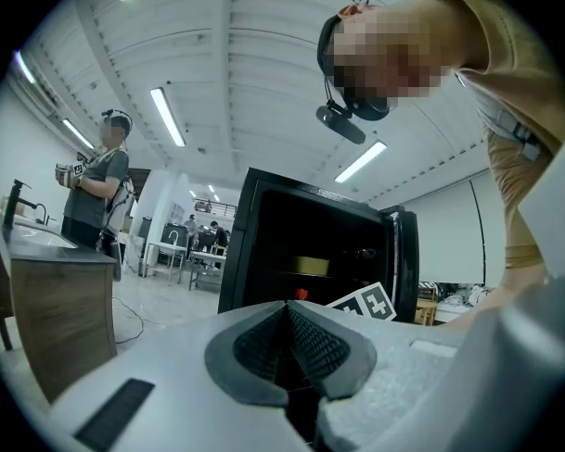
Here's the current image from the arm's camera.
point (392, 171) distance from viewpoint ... 242 cm.
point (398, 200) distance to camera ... 283 cm.
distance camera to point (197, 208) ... 379 cm.
